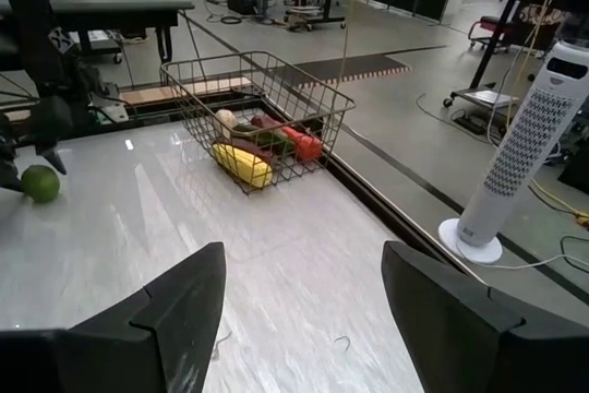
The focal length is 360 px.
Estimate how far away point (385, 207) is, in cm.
52.9
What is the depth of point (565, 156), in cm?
230.5
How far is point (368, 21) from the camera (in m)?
5.08
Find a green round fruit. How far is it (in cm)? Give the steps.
Location: (40, 183)
Edge pixels: (40, 165), (40, 202)
Apparent size = 202 - 165 = 37 px
Physical size: about 5.2 cm
Depth = focal length * physical size / apparent size = 360 * 5.2 / 37 = 50.6 cm
